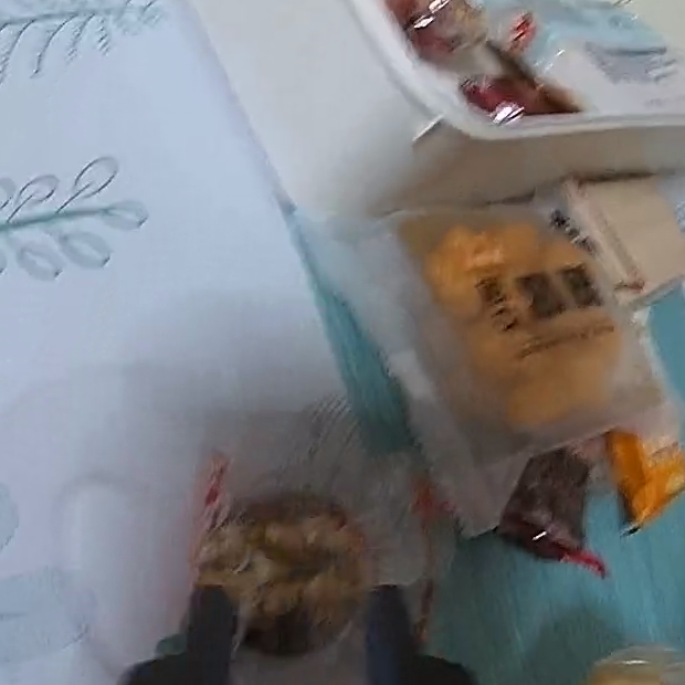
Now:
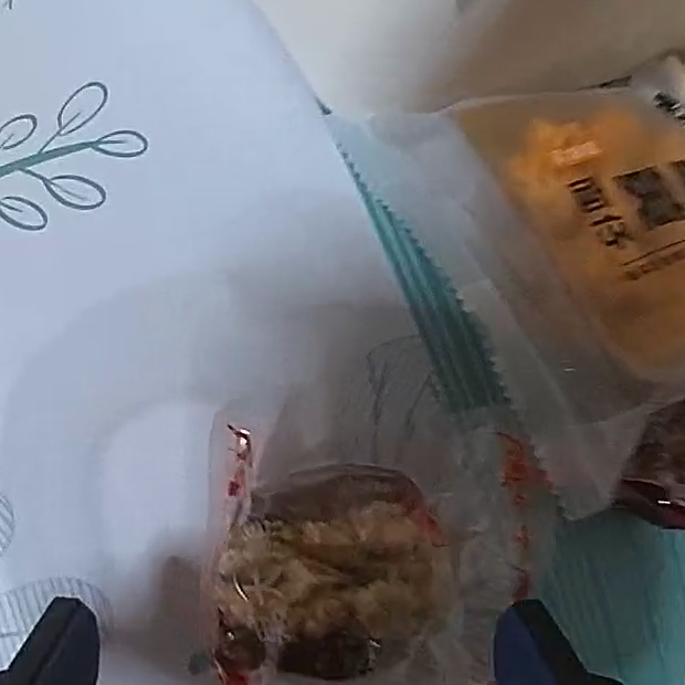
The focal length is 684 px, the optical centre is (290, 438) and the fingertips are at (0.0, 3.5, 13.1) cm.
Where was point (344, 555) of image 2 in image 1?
[295, 553]
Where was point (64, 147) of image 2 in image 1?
[79, 210]
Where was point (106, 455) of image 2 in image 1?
[101, 473]
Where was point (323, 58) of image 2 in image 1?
[294, 164]
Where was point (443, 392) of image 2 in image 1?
[367, 439]
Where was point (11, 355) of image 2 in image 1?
[24, 379]
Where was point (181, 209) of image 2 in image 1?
[171, 276]
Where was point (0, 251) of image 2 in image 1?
[19, 291]
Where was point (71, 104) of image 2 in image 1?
[86, 173]
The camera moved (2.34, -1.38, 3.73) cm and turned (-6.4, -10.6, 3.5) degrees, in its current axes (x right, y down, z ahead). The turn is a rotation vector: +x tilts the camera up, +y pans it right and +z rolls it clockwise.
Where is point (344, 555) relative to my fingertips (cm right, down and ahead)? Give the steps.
In image 1: (295, 553)
Lens distortion: small
With the camera's turn undone = (295, 553) rotated by (6.4, 10.6, -3.5) degrees = (427, 472)
Shift in x = 427 − 344 = 83 px
Pixels from centre = 427 − 290 = 137 px
Depth = (focal length × move right − pixels from centre × move ahead) ÷ shift = (684 × 2.34 − 137 × 3.73) ÷ 83 = (1600.56 − 511.01) ÷ 83 = 1089.55 ÷ 83 = 13.1 cm
Right of the camera = (x − centre x) × depth ÷ focal length = (344 − 290) × 13.1 ÷ 684 = 1.0 cm
Down from the camera = (y − centre y) × depth ÷ focal length = (555 − 438) × 13.1 ÷ 684 = 2.2 cm
Offset = (right, down, depth) − fingertips = (1.0, 2.2, 13.1) − (0.0, 3.5, 13.1) = (1.0, -1.3, 0.0) cm
Between the fingers? maybe
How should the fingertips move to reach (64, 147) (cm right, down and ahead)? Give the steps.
In image 1: (79, 210)
Lens distortion: significant, but it mostly cancels in the depth
With the camera's turn undone = (79, 210) rotated by (6.4, 10.6, -3.5) degrees = (190, 143)
Shift in x = 190 − 64 = 126 px
Pixels from centre = 190 − 290 = -100 px
Depth = (focal length × move right − pixels from centre × move ahead) ÷ shift = (684 × 2.34 − (-100) × 3.73) ÷ 126 = (1600.56 − (-373)) ÷ 126 = 1973.56 ÷ 126 = 15.7 cm
Right of the camera ≈ -5.8 cm
Down from the camera ≈ -7.4 cm
Offset = (right, down, depth) − fingertips = (-5.8, -7.4, 15.7) − (0.0, 3.5, 13.1) = (-5.8, -10.9, 2.6) cm
Between the fingers? no
